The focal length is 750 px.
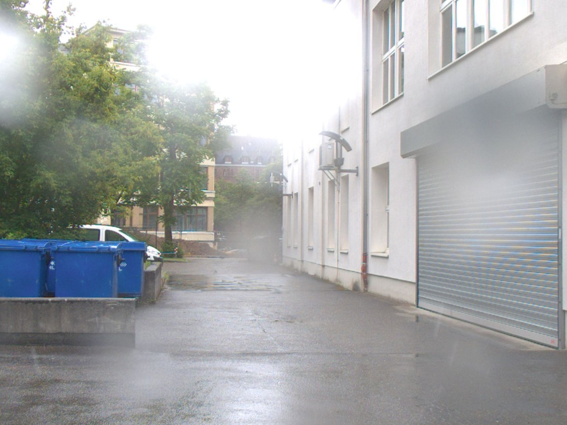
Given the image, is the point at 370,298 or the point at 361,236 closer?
the point at 370,298

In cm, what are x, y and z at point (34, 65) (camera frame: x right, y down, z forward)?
(-590, -332, 1746)

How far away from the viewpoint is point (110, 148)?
20.3 meters

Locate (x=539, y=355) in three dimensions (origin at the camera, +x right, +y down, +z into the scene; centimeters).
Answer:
(317, 169, 937)

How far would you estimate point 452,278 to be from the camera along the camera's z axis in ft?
48.9

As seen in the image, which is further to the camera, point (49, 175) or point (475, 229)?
point (49, 175)

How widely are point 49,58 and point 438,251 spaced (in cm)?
1002

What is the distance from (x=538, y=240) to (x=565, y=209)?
1.01 m

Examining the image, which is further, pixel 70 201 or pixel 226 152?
pixel 226 152

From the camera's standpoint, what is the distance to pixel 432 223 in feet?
52.5

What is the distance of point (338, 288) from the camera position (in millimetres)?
22625

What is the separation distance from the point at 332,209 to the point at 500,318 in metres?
13.6

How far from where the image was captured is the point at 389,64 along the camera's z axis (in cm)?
2057

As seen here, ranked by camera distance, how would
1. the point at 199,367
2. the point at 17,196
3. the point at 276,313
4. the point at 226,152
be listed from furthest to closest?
1. the point at 226,152
2. the point at 17,196
3. the point at 276,313
4. the point at 199,367

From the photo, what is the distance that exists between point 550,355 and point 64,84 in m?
13.3

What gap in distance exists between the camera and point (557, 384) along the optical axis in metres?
7.55

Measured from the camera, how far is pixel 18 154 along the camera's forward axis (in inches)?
737

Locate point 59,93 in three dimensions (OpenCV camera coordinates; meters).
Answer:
(-5.46, -2.78, 18.00)

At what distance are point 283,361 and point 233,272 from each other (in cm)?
2233

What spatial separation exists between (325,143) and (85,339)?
60.6 ft

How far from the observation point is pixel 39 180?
17.7 meters

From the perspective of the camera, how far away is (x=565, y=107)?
10398 mm

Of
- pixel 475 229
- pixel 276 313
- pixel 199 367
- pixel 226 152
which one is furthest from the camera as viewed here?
pixel 226 152
